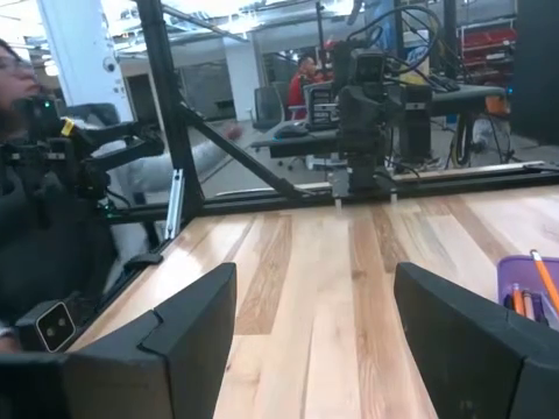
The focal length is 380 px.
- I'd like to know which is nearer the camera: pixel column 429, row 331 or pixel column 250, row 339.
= pixel column 429, row 331
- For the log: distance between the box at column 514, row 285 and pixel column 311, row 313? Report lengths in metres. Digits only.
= 0.214
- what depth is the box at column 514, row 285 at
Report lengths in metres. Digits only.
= 0.389
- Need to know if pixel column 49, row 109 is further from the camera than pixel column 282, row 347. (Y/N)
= Y.
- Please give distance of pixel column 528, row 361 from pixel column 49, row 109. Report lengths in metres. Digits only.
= 0.854
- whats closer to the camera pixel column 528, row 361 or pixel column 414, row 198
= pixel column 528, row 361
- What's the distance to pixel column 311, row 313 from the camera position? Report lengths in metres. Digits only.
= 0.423
